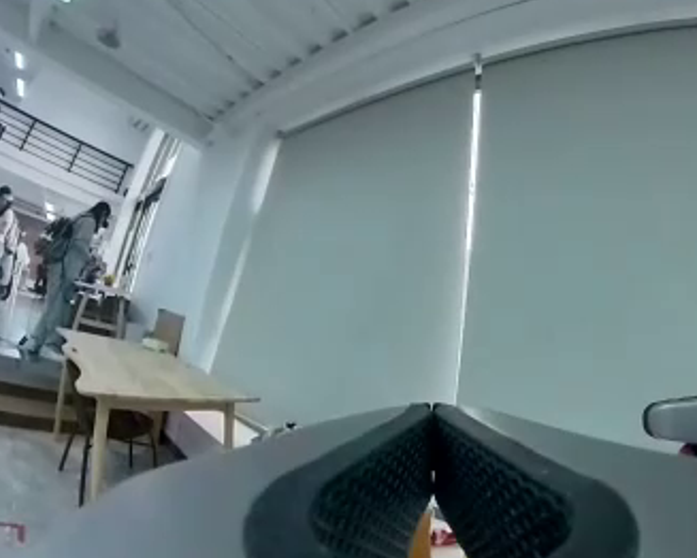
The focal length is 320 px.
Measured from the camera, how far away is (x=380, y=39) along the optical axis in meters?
1.562

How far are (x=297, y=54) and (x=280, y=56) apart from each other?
0.143m

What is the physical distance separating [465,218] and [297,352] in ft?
3.675

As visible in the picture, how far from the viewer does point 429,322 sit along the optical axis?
4.178 ft

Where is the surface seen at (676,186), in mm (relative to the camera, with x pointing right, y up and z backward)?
(1090, 297, -698)

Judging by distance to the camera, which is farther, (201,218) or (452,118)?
(201,218)

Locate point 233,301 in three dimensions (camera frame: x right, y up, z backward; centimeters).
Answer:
(-82.1, -16.4, -233.8)

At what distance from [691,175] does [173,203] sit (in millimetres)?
4164

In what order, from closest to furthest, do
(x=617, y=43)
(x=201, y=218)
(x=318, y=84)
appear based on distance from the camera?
(x=617, y=43), (x=318, y=84), (x=201, y=218)

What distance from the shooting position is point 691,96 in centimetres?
65.6

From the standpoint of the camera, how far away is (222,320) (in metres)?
2.306

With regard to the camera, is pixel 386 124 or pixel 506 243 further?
pixel 386 124

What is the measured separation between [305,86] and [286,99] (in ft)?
0.769

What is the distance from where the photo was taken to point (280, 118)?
2.390 m

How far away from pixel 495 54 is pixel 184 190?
317.4cm

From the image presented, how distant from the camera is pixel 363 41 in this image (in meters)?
1.649

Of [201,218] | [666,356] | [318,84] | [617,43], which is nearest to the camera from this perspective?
[666,356]

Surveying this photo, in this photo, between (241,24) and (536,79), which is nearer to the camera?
(536,79)

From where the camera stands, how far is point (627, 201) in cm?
82.0

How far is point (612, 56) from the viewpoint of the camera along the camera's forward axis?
0.894 meters

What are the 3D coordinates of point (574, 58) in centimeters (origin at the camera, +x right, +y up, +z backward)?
(98.6, 101.5, -102.0)

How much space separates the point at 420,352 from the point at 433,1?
70.96 inches

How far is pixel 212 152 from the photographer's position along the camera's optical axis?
119.50 inches
